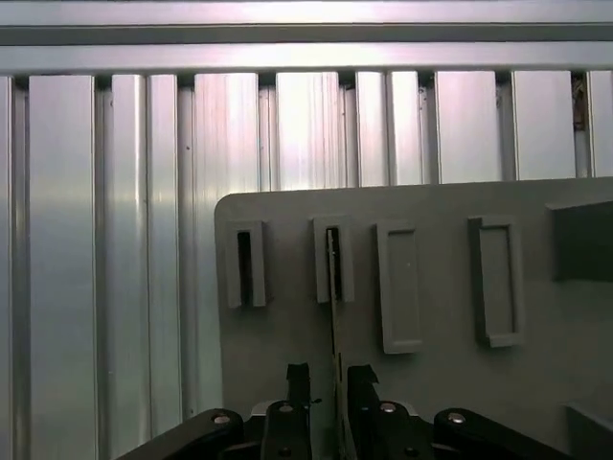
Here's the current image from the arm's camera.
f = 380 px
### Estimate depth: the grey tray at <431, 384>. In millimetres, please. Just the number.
175

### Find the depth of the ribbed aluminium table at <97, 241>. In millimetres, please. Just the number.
183

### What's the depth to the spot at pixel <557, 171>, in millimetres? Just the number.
189

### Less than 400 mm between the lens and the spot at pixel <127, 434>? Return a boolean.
true

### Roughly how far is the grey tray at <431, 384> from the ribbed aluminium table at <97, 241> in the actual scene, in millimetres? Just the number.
173

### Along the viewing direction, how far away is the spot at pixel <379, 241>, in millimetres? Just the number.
168

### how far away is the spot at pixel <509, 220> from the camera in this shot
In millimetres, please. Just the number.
169

